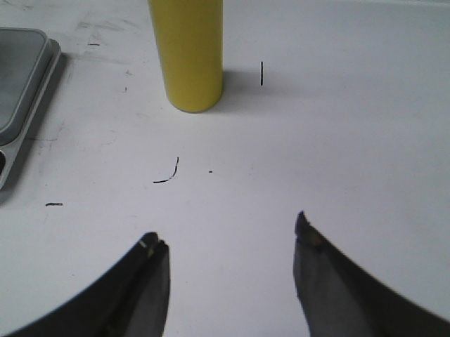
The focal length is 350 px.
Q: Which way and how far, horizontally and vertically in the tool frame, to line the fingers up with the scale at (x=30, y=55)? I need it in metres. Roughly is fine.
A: It's 0.21 metres left and 0.05 metres up.
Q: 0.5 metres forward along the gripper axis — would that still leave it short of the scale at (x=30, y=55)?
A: No.
